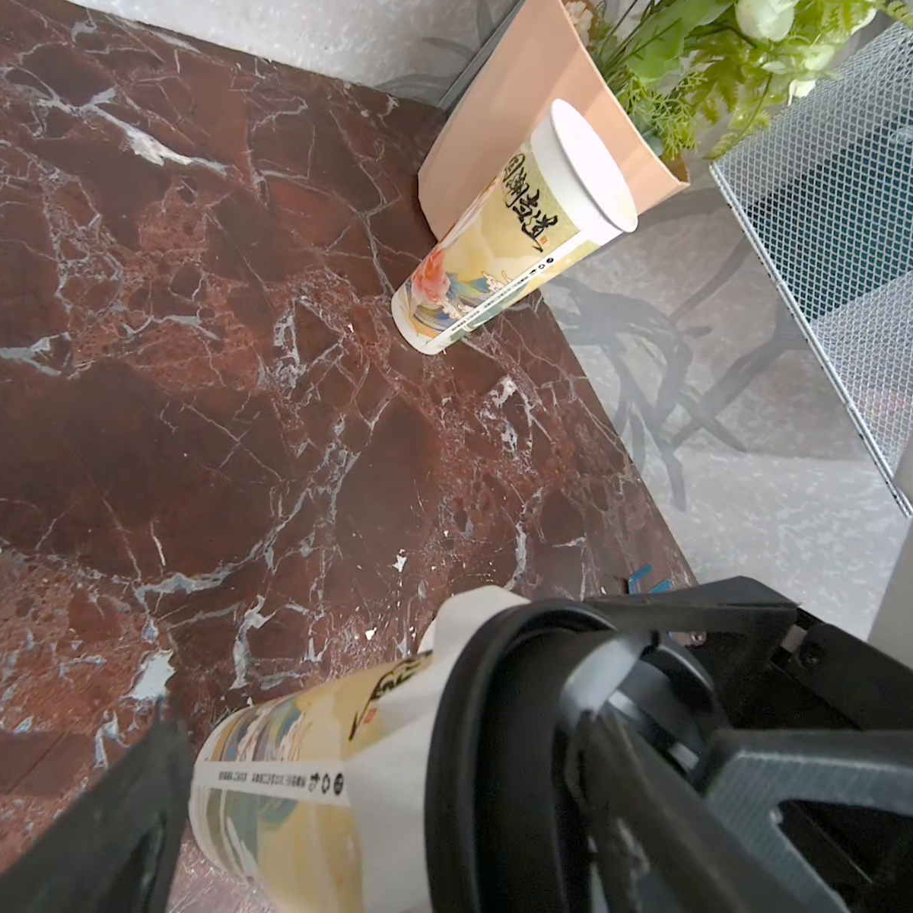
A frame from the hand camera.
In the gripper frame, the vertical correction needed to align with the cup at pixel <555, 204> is 2.9 in up.
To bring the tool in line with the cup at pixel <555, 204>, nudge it right.
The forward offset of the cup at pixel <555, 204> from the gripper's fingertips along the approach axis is 11.0 in.
